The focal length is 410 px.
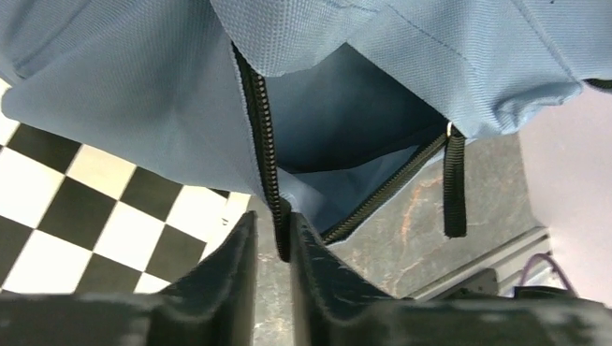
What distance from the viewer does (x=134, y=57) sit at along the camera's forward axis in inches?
5.91

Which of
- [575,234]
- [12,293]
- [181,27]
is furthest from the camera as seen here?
[575,234]

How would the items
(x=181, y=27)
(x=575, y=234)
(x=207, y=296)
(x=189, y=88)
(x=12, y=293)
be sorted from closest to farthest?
(x=207, y=296) < (x=181, y=27) < (x=189, y=88) < (x=12, y=293) < (x=575, y=234)

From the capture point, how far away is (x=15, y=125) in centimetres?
23.1

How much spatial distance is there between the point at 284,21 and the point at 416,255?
0.424 meters

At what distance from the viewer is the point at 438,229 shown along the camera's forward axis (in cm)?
50.8

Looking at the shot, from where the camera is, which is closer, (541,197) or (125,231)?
(125,231)

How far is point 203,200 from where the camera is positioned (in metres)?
0.305

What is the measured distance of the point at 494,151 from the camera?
2.035 ft

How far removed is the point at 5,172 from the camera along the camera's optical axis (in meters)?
0.226

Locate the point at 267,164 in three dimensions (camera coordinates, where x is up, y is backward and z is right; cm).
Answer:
(0.3, -12.4, -1.2)

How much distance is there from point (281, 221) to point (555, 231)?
714 millimetres

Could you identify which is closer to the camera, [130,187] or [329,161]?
[329,161]

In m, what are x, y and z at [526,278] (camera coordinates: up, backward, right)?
(-0.160, -0.635, 0.334)

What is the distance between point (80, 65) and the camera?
0.511ft

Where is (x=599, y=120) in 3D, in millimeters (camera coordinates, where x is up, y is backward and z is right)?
(79, -631, 438)

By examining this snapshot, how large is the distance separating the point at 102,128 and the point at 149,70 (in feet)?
0.165

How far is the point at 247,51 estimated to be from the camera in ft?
0.328

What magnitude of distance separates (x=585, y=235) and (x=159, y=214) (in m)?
0.676

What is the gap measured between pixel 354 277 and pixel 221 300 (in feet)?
0.106

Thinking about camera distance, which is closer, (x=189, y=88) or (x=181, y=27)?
(x=181, y=27)

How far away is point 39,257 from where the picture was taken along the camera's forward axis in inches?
9.20
